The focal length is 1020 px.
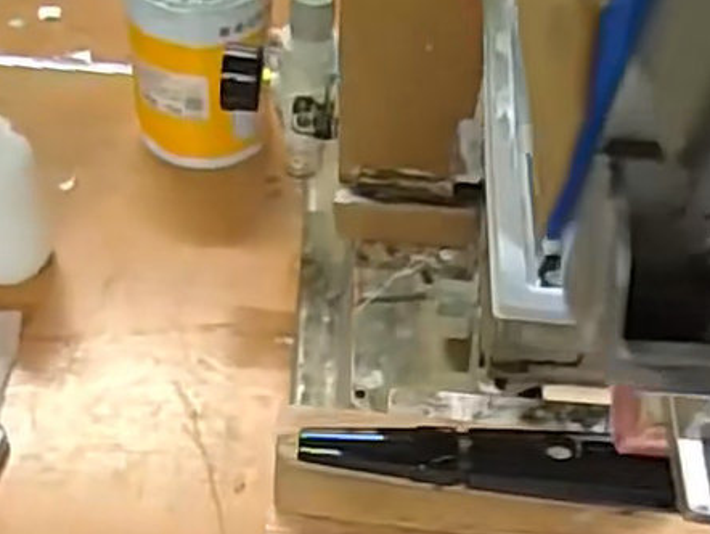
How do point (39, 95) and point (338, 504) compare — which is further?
point (39, 95)

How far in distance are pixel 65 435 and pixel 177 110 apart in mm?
257

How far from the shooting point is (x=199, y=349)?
2.229 ft

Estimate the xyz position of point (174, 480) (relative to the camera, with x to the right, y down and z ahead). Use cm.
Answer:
(-11.1, 13.0, 61.3)

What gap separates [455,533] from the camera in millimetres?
352

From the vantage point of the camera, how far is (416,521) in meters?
0.35

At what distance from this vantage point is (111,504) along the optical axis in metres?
0.60

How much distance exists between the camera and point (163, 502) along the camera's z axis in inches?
23.68

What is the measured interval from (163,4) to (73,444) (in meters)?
0.30

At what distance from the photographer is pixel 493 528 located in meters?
0.35

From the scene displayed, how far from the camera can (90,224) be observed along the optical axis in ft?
2.43

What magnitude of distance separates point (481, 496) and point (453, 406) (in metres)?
0.06

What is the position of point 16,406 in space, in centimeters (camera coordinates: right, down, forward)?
(-21.4, 8.8, 63.6)

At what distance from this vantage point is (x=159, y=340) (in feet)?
2.23

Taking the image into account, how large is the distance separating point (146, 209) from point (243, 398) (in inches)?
7.14

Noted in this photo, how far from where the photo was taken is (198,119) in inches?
29.41

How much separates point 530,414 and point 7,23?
2.181ft

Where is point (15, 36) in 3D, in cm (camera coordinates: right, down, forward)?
(-29.0, -19.5, 88.0)
